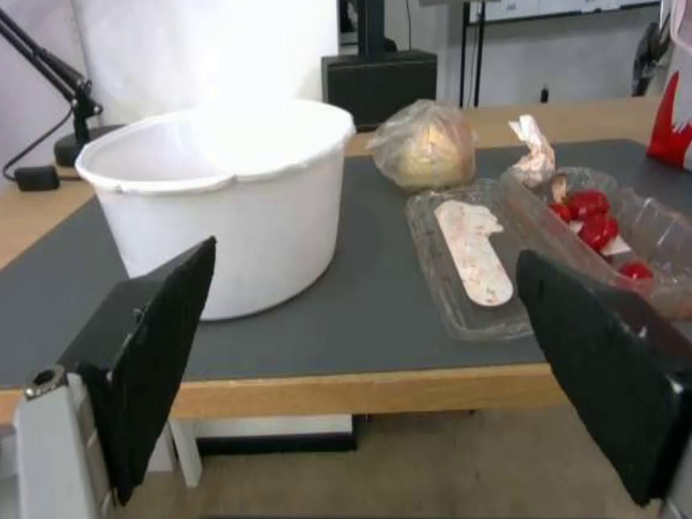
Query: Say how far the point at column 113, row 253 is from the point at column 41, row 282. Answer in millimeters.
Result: 63 millimeters.
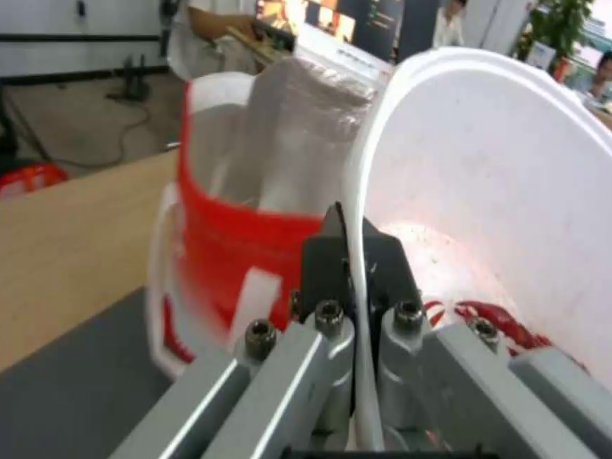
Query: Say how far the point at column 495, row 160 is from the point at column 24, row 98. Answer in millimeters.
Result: 2908 millimeters.
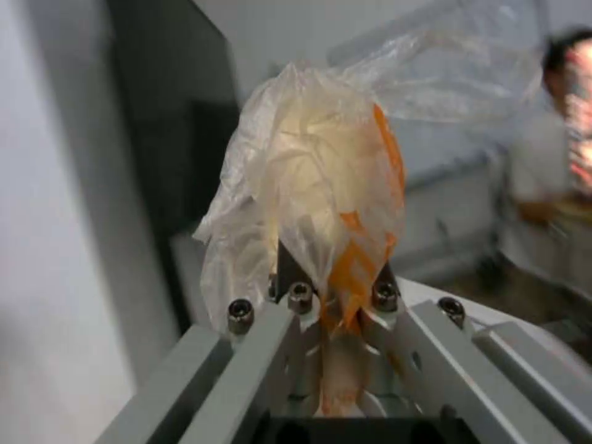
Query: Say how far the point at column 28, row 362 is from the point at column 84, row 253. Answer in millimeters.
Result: 262 millimeters.
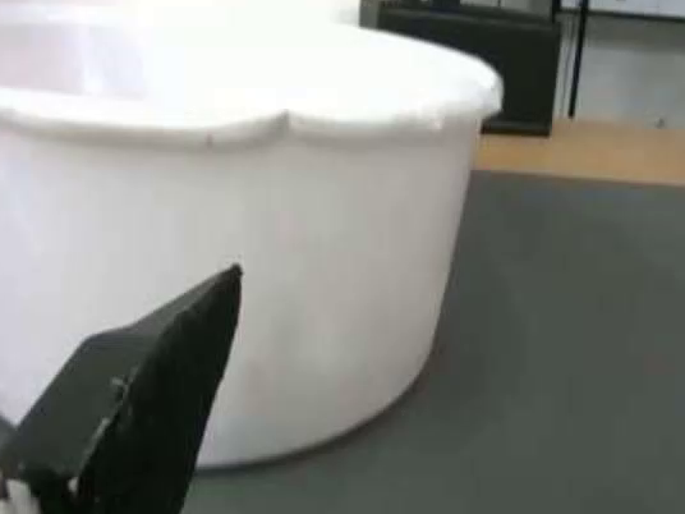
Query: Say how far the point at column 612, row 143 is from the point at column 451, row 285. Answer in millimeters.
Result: 425 millimeters.
